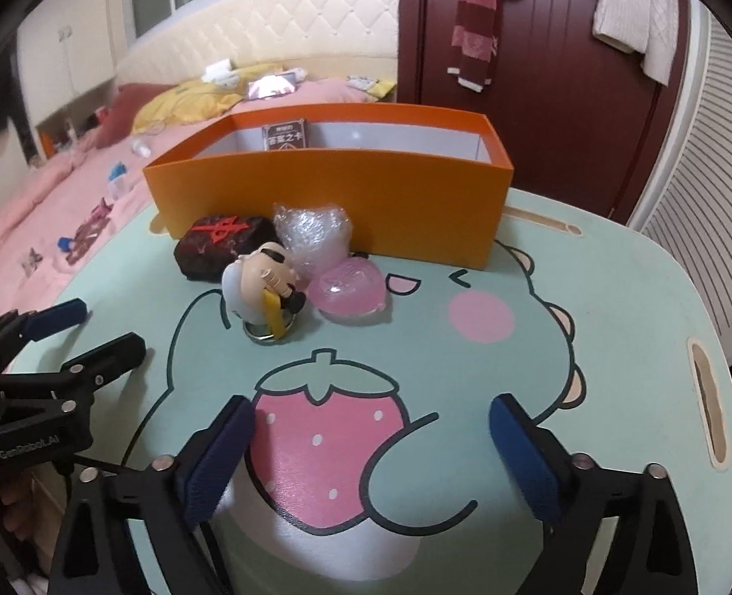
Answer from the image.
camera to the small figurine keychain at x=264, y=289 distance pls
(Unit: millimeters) 126 mm
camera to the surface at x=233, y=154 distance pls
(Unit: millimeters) 146 mm
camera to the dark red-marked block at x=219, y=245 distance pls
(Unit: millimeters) 155 mm
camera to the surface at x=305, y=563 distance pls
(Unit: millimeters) 72 mm
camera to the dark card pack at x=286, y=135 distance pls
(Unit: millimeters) 227 mm
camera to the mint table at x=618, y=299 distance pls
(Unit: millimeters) 160 mm
